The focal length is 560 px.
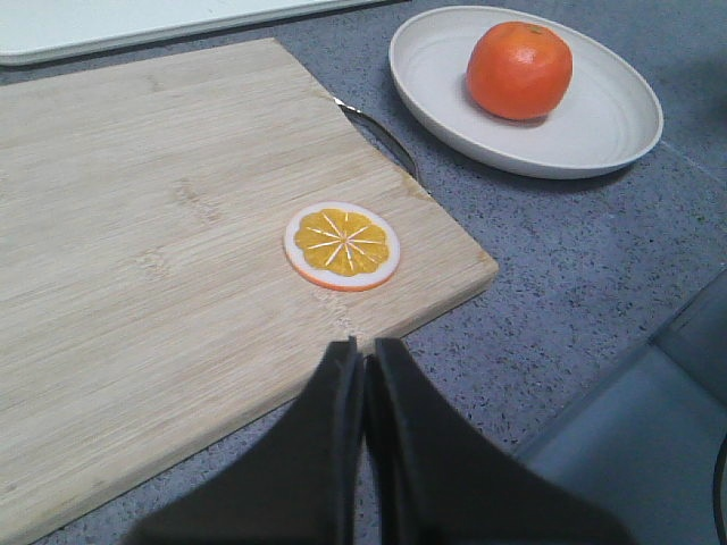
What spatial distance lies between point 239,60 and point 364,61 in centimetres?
10.3

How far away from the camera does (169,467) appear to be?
0.212 meters

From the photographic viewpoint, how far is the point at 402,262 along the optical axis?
0.281m

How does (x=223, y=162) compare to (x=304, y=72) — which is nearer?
(x=223, y=162)

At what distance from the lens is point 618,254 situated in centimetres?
33.5

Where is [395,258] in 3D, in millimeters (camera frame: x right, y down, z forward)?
(16, 6, 278)

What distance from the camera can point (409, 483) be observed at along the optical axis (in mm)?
69

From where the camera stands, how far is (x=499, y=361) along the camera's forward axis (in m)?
0.271

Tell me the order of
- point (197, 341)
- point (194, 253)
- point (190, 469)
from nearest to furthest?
point (190, 469) → point (197, 341) → point (194, 253)

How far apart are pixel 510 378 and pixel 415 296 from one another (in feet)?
0.194

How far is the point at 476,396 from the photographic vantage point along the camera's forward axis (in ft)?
0.840

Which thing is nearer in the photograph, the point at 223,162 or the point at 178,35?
the point at 223,162

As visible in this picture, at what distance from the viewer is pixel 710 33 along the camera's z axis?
564mm

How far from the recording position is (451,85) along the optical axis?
426mm

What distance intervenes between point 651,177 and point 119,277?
0.347 m

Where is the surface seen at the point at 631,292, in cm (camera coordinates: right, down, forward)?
(15.0, 2.5, 31.6)

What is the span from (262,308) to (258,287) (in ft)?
0.038

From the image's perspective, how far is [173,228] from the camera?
0.889 ft

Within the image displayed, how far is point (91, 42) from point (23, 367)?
23.9 centimetres

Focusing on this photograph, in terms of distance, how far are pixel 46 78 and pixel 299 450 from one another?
332mm

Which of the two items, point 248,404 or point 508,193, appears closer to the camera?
point 248,404

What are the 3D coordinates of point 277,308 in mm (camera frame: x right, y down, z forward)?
(-39, 28, 251)

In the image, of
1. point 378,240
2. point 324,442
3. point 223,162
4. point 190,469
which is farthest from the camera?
point 223,162
